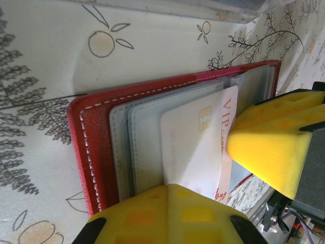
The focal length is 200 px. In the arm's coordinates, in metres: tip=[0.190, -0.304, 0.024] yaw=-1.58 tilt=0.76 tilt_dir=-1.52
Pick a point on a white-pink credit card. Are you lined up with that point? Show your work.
White-pink credit card: pixel (195, 137)
Where the gripper would land, going straight down: (153, 184)
Offset right in the picture ≈ 0.020 m
Offset up in the picture ≈ 0.023 m
Picture right, in the arm's axes = (cos(yaw), sin(yaw)) = (cos(-1.58), sin(-1.58)) = (-0.009, -1.000)
Picture up, in the arm's axes = (-sin(yaw), cos(yaw)) = (1.000, -0.009)
Move = offset right × picture right + offset up × picture up = 0.020 × (-0.009, -1.000) + 0.023 × (1.000, -0.009) = (0.023, -0.020) m
Target = tip + move = (0.190, -0.304) + (0.023, -0.020) = (0.213, -0.324) m
Distance to move = √(0.023² + (-0.020)²) = 0.030 m
Lined up (within 0.02 m)? 0.030 ≥ 0.02, so no
